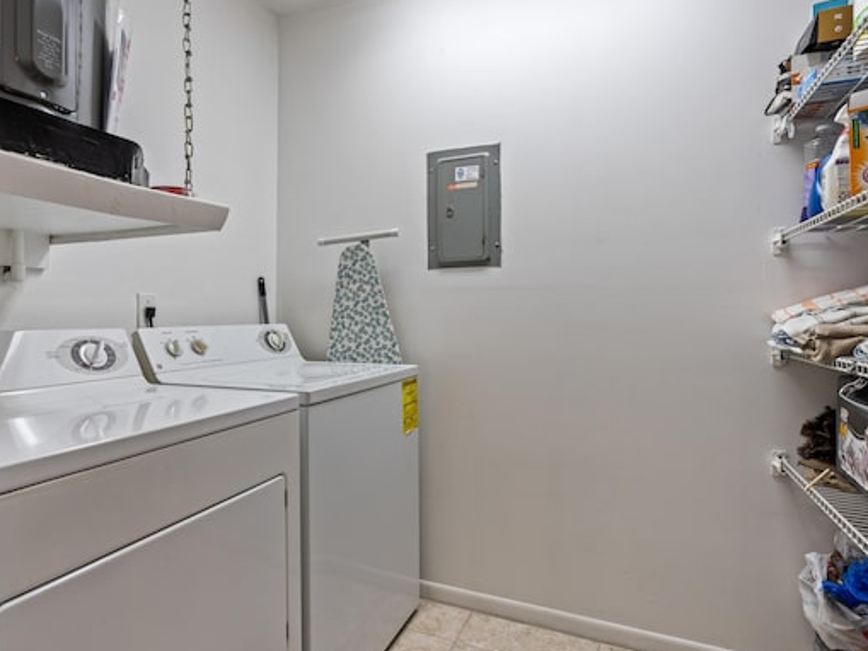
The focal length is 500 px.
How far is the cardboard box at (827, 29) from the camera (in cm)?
132.5
